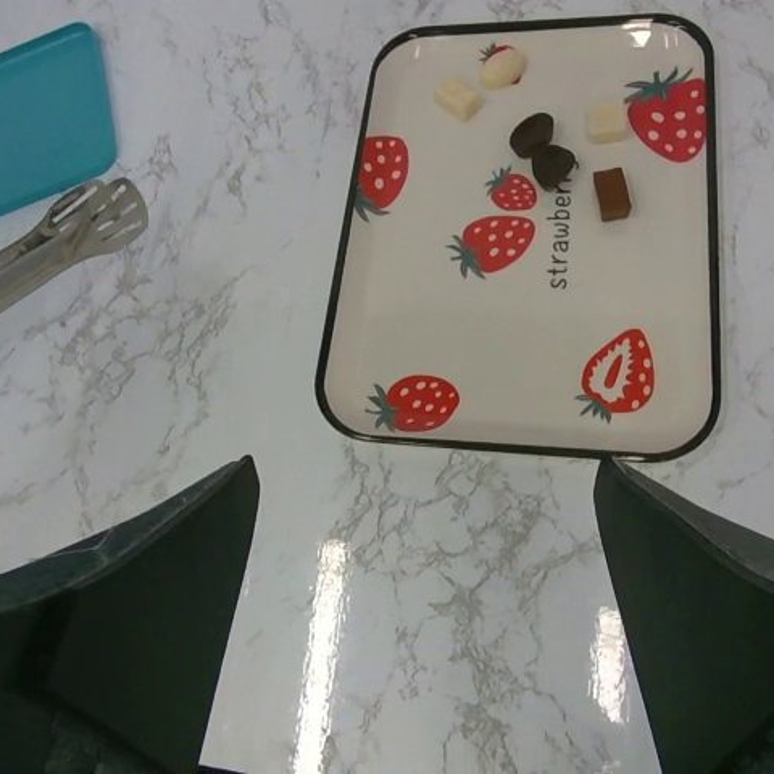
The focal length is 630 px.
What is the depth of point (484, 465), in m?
0.419
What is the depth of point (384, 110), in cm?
51.5
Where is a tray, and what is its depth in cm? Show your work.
Position in the image: (574, 347)
Edge pixels: (344, 226), (716, 239)
Size in the image = √((716 - 344)² + (239 - 226)²) = 372 px
True size ≈ 26.8 cm
Distance = focal length × true size / size in the image = 630 × 26.8 / 372 = 45.4 cm
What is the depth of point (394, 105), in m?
0.517
